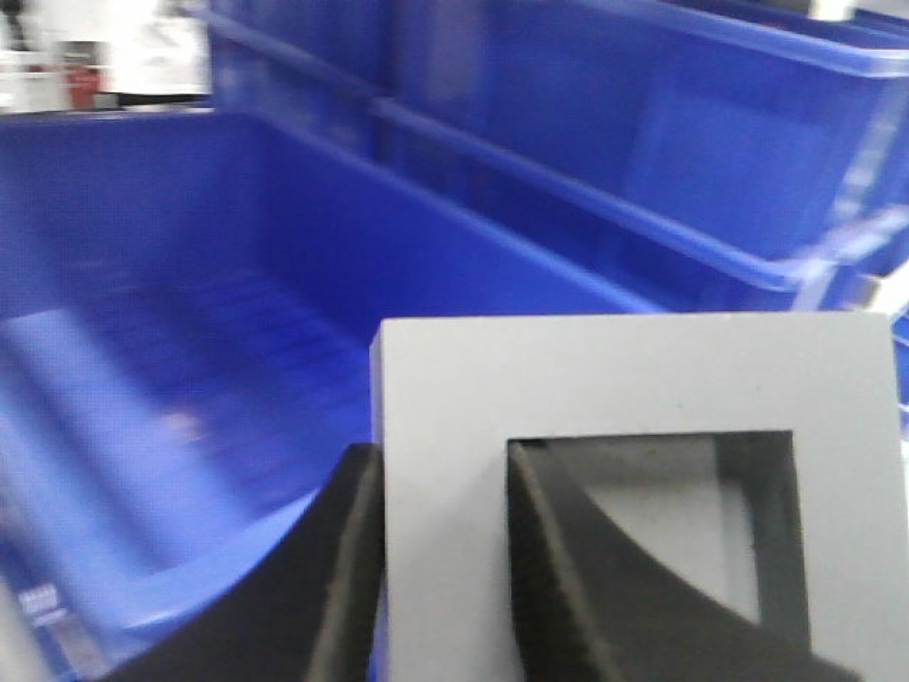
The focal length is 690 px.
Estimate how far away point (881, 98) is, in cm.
48.4
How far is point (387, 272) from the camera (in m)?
0.59
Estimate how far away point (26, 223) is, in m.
0.57
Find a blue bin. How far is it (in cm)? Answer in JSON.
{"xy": [740, 128], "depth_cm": 52.0}
